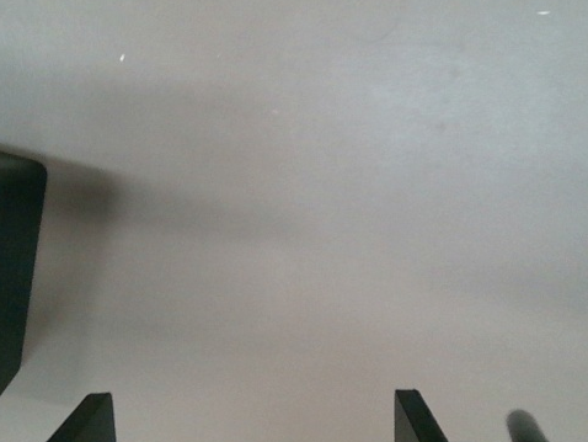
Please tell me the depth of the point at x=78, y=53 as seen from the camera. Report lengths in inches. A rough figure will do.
16in.
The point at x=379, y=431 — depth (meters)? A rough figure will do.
0.50m.
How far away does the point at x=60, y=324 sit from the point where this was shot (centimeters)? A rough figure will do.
47cm.
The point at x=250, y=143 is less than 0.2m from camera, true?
No.
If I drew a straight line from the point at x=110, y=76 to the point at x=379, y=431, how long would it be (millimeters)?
440mm.
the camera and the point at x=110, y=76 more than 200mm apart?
Yes.
